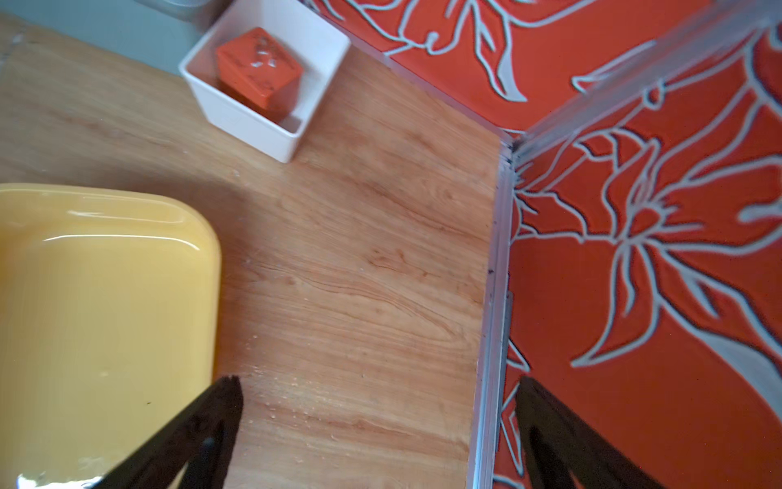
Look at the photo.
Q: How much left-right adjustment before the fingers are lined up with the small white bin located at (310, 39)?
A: left: 3.5 in
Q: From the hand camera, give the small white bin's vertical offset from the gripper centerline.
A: up: 5.5 in
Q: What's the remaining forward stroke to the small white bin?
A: about 12.7 in
